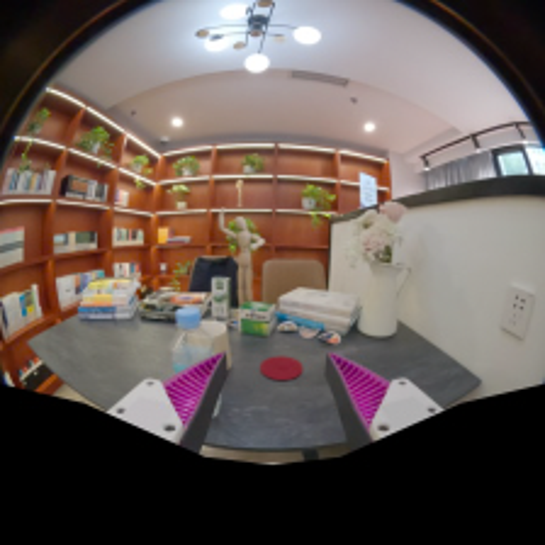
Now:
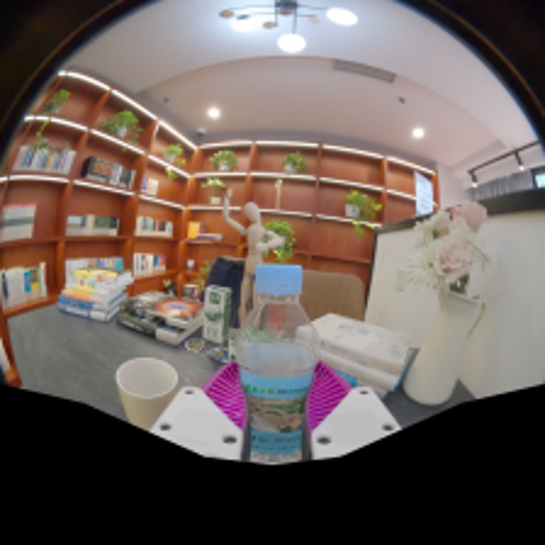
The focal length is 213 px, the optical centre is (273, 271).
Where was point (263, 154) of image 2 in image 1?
[223, 157]
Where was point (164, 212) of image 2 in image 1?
[135, 221]
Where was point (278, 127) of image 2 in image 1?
[236, 131]
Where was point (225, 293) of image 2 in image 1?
[226, 280]
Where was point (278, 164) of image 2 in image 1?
[237, 165]
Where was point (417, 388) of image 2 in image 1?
[366, 326]
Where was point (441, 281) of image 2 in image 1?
[365, 256]
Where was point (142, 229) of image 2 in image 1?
[117, 240]
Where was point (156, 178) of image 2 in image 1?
[126, 189]
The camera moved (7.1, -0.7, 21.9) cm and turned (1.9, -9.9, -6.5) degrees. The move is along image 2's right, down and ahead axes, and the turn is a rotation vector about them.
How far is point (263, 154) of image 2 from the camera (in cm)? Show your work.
Same point in image 1: (223, 157)
Lens distortion: too large to triangulate
Estimated depth ≈ 242.2 cm
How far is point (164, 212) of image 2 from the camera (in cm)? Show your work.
Same point in image 1: (135, 221)
Lens distortion: too large to triangulate
Estimated depth ≈ 238.0 cm
